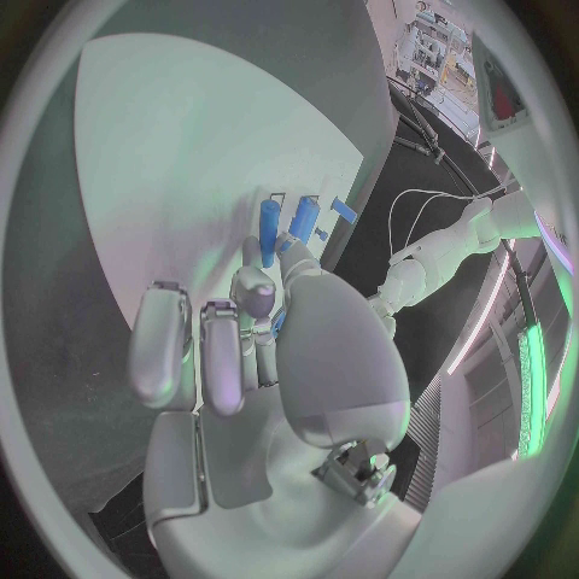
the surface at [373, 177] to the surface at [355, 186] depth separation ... 12.7 cm.
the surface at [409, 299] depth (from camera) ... 31.1 cm.
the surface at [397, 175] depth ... 52.4 cm.
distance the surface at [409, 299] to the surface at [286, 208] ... 34.2 cm.
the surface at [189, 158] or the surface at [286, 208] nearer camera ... The surface at [189, 158].
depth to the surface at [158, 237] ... 7.5 cm.
